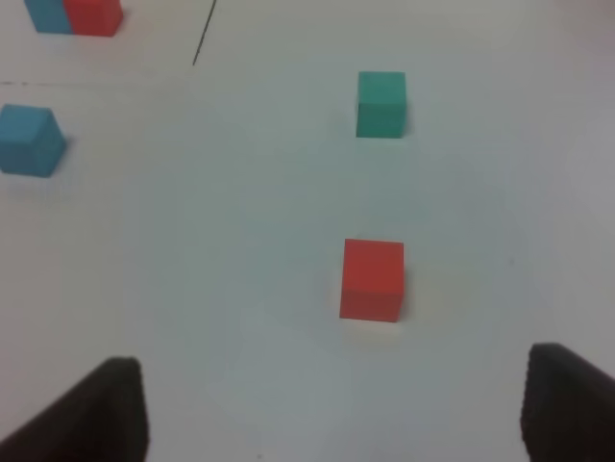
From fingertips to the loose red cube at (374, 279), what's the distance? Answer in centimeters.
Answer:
Estimated at 26.0 centimetres.
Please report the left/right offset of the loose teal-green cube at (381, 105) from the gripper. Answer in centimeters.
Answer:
About 7.0 centimetres right.
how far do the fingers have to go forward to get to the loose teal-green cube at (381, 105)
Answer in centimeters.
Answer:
About 39.5 centimetres along the axis.
